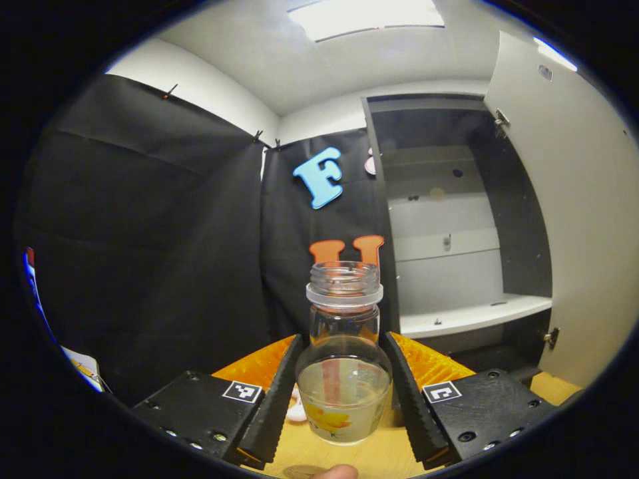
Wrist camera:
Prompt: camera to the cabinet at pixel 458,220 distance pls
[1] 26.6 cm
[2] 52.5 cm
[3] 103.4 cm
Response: 2

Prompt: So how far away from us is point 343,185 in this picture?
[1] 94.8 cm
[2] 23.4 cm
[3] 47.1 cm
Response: 1

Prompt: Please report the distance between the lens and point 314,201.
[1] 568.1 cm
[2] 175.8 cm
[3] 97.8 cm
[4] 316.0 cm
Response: 3

